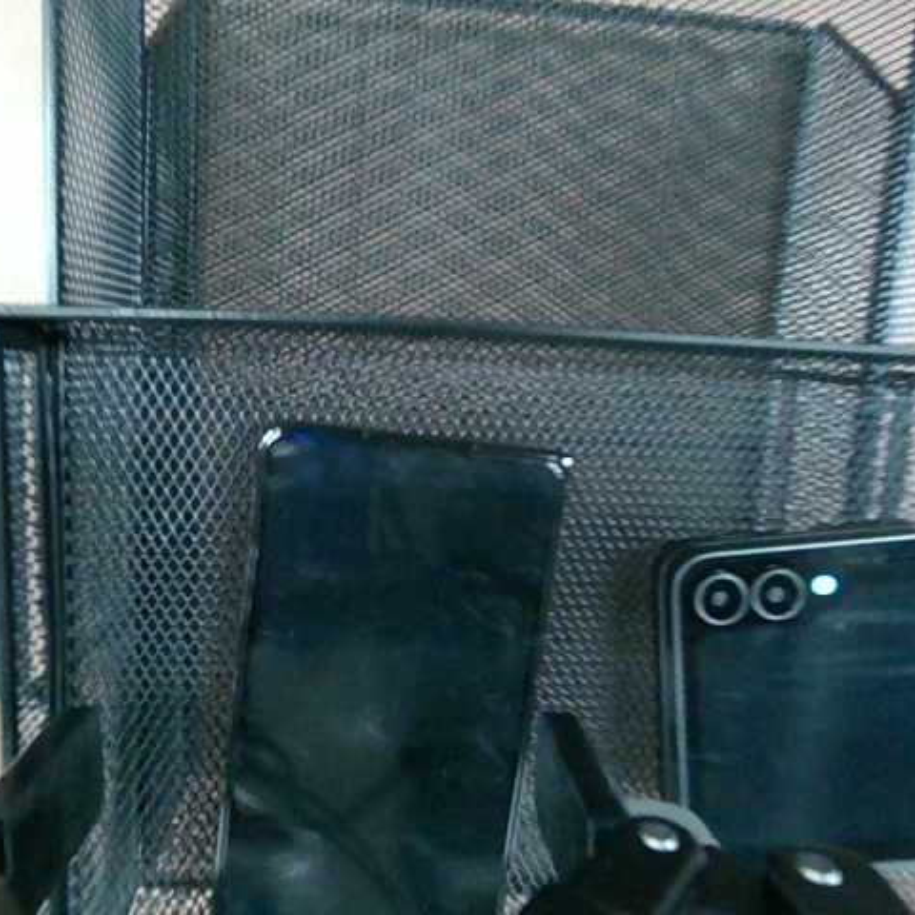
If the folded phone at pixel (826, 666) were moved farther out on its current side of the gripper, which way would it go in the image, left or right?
Right.
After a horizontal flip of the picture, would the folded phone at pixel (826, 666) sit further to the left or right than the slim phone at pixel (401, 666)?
Left.
